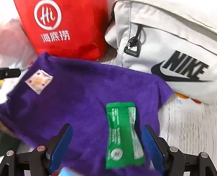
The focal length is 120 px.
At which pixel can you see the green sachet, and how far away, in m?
(124, 134), 0.167 m

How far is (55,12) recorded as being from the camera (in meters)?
0.20

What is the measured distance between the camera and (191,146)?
0.516 feet

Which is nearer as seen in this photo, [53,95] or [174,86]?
[174,86]

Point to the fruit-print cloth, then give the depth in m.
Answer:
[199, 127], 0.179 m

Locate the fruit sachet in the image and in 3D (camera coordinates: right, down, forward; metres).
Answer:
(39, 80), at (-0.184, -0.022, 0.270)

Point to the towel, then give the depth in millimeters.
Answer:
[82,99], 234 millimeters

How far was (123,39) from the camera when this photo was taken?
225 mm

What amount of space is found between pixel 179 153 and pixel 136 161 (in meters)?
0.09

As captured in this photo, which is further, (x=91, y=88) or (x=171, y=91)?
(x=91, y=88)

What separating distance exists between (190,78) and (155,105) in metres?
0.10

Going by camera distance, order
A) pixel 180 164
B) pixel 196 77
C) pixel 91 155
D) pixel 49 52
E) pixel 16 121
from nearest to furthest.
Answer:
pixel 180 164 → pixel 91 155 → pixel 196 77 → pixel 16 121 → pixel 49 52

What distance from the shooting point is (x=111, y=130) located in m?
0.18

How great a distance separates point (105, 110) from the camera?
0.702 ft

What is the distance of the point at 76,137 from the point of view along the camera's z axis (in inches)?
7.24

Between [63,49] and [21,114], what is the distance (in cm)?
20.0

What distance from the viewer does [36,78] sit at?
27.3cm

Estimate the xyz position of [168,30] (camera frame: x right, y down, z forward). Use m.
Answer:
(0.105, -0.103, 0.165)

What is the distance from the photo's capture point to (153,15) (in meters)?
0.17

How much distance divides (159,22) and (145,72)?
0.346ft

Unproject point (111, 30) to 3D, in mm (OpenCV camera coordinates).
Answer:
(7, -136, 247)

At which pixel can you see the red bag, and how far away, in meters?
(67, 16), 0.209 meters
